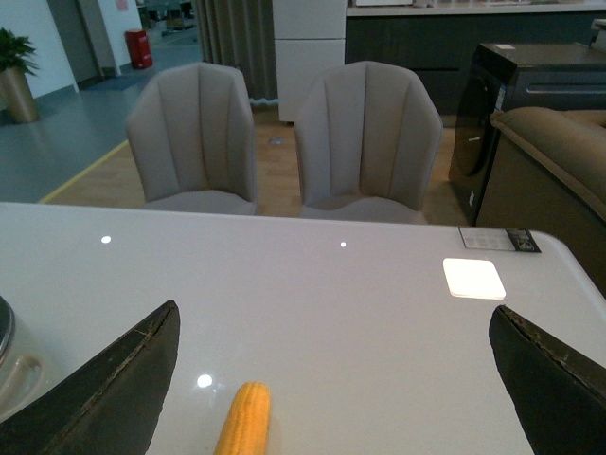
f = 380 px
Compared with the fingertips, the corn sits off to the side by seven centimetres to the left.
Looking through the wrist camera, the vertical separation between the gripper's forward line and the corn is twenty-eight centimetres down.
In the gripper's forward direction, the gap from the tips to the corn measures fifteen centimetres.
